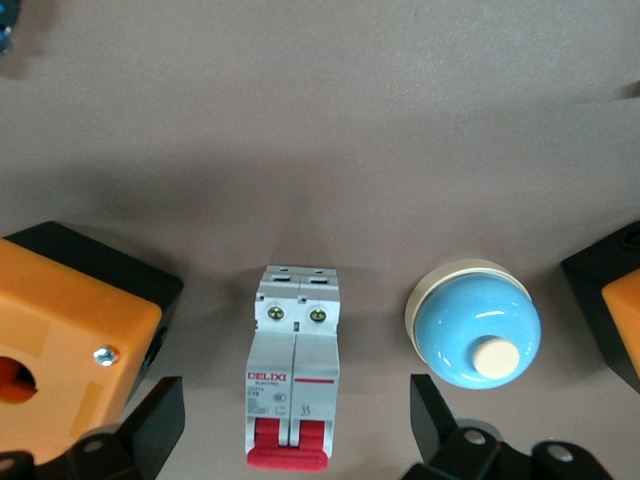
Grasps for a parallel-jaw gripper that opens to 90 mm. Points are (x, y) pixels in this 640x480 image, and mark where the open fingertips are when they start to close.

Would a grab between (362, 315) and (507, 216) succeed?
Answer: No

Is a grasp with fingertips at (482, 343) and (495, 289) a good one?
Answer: No

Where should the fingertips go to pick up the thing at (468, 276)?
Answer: [[398, 359], [541, 270]]

